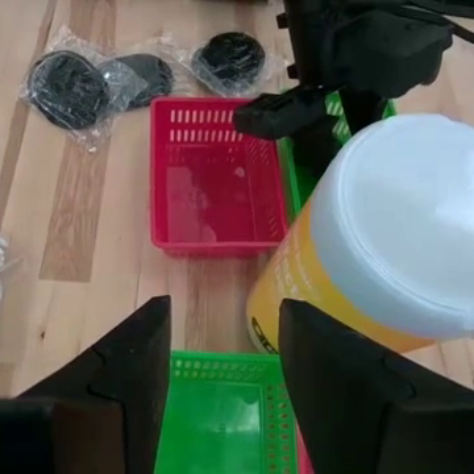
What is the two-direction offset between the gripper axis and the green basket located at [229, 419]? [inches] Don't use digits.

Right one inch and down eight inches.

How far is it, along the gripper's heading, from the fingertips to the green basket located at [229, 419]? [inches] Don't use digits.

Seven inches.

